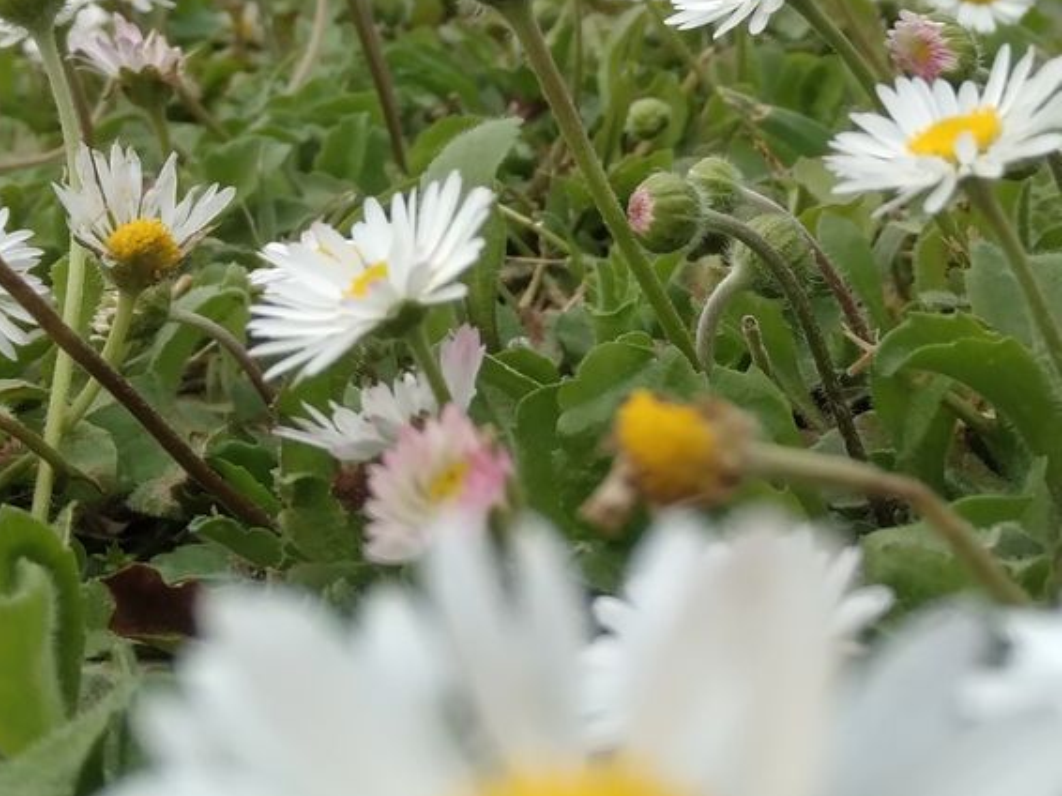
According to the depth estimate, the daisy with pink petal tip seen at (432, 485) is 20 cm from the camera.
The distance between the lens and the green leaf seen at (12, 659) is 19 cm.
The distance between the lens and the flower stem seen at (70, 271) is 27 cm.
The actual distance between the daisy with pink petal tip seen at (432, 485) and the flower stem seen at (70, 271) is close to 9 cm.
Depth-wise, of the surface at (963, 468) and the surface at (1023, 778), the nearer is the surface at (1023, 778).
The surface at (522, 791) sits 14 cm from the camera.
